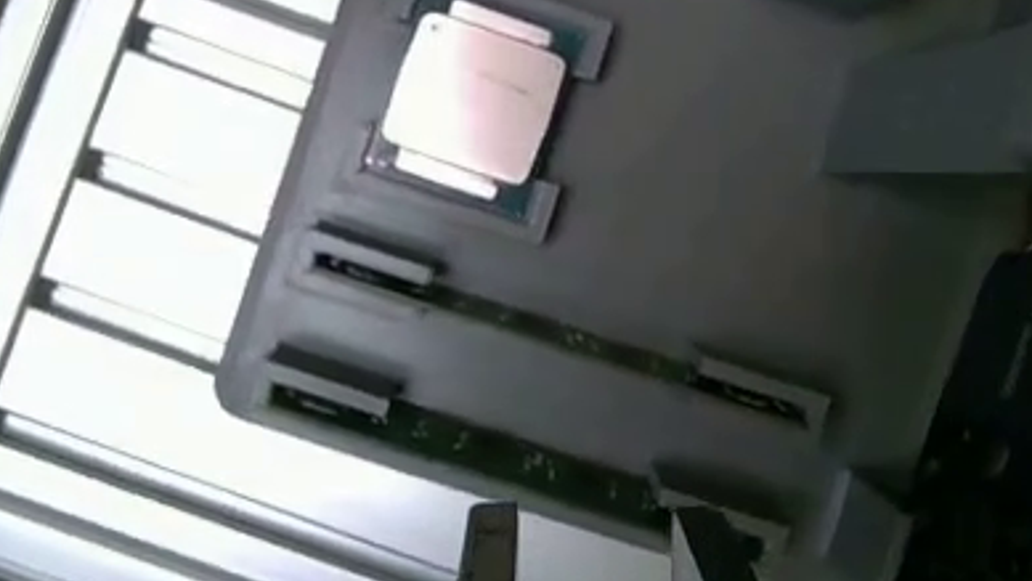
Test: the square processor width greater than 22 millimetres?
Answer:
Yep
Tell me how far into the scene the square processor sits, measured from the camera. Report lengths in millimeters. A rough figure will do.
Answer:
284 millimetres
